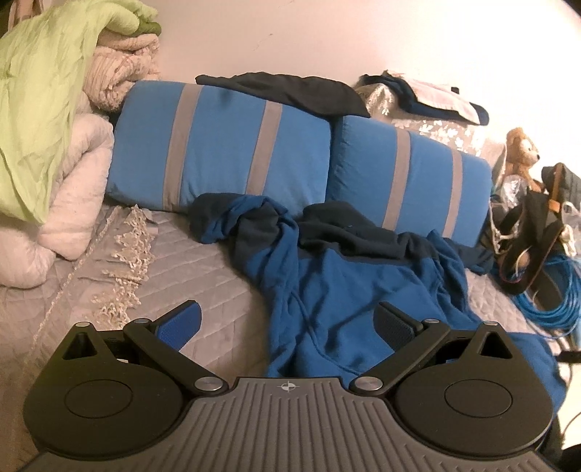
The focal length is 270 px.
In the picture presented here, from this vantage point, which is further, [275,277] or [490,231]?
[490,231]

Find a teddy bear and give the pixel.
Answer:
[521,149]

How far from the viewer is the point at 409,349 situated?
0.073 meters

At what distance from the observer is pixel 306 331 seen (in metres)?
0.368

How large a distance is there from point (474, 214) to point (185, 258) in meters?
0.831

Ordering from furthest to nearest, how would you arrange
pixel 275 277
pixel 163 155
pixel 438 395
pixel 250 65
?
pixel 250 65 → pixel 163 155 → pixel 275 277 → pixel 438 395

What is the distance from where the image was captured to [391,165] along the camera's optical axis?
2.139ft

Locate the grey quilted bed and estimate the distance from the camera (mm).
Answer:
(189,276), 458 mm

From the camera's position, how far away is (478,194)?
27.47 inches

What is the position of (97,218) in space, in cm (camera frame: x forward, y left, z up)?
(51.1, 44.3, 5.5)

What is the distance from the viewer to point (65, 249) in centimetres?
37.5

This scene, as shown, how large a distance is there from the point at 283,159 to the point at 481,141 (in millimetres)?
757

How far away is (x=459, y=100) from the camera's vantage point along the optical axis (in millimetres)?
681

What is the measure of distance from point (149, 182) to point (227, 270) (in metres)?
0.278

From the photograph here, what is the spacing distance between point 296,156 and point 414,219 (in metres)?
0.369

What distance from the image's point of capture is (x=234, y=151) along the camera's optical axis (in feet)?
1.887

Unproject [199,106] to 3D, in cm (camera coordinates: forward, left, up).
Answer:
(53.3, 20.2, 30.9)

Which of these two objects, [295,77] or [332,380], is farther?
[295,77]

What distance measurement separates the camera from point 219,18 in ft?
2.207
